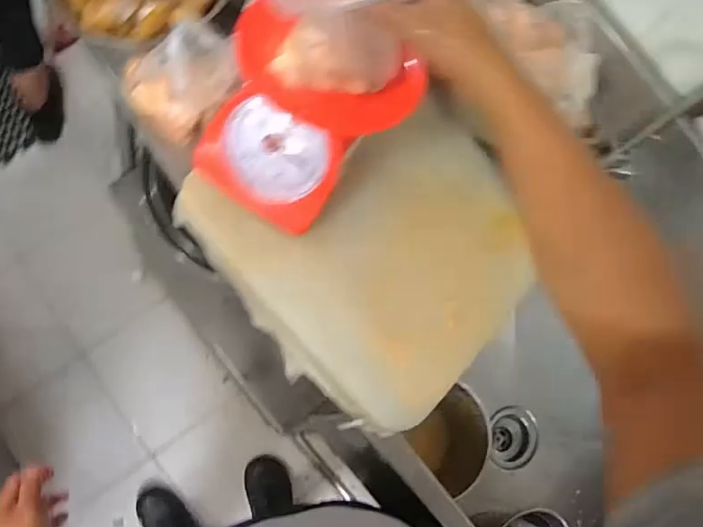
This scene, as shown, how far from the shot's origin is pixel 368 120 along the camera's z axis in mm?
459

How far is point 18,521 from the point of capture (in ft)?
1.31

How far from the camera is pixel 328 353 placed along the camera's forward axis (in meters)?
0.55

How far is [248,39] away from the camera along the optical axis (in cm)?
43.0

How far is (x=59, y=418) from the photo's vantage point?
1.16m

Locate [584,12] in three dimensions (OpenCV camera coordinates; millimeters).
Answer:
(320, -331, 645)

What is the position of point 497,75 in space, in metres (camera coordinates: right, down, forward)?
(0.100, -0.126, 0.351)

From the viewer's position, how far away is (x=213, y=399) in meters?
1.28

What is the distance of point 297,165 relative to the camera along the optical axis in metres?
0.52

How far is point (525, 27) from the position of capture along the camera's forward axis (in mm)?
608

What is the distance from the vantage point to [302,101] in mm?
446
